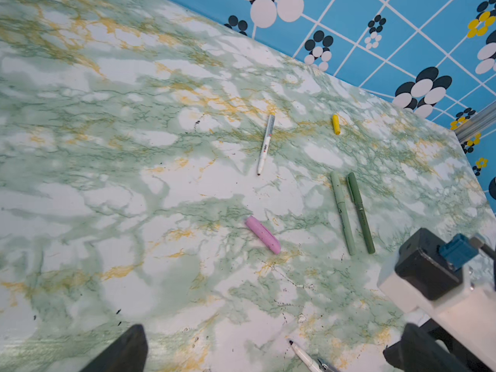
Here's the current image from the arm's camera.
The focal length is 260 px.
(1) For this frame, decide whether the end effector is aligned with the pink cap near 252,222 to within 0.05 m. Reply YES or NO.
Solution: NO.
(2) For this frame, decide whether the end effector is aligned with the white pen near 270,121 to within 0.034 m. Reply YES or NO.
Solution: YES.
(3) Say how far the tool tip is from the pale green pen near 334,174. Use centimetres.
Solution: 38.1 cm.
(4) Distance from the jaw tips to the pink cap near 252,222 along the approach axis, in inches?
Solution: 8.7 in.
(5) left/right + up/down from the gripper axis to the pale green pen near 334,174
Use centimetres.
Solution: Right: 11.3 cm, down: 9.3 cm.
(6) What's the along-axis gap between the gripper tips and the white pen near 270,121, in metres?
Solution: 0.379 m.
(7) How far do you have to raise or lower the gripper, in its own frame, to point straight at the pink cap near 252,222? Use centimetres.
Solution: Down: 9.8 cm.
